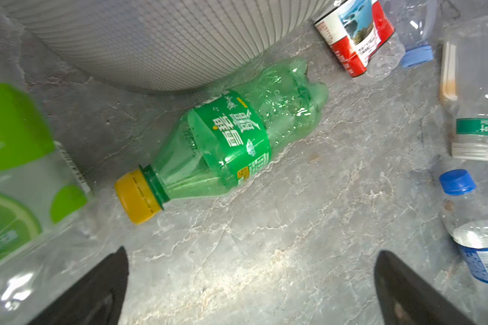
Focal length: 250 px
Estimate how far the green bottle sits to the left or right of the gripper tips. (in cm) -> Left: 0.9 centimeters
Report the distance the green bottle lies ahead of the fingertips along the gripper's heading. (in cm) -> Approximately 7.4 centimeters
